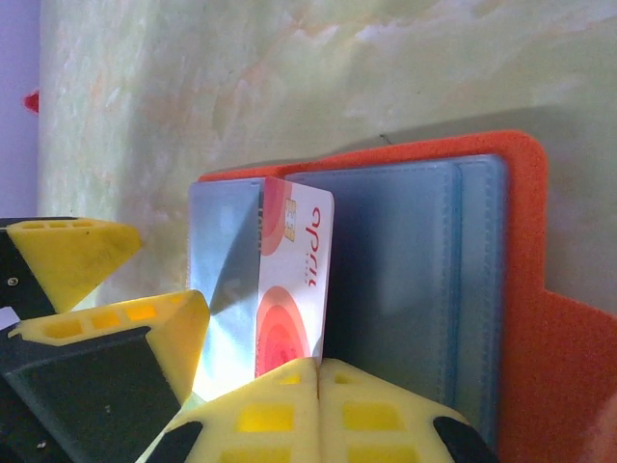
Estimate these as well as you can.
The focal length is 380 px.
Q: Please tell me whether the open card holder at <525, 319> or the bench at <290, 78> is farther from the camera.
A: bench
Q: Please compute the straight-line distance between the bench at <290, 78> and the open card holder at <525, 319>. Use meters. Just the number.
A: 0.106
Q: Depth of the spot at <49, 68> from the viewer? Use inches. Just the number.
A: 17.0
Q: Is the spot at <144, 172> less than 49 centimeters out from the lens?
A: yes
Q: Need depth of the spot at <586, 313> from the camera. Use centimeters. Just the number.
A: 7.0
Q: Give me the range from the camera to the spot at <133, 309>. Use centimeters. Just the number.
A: 13.3
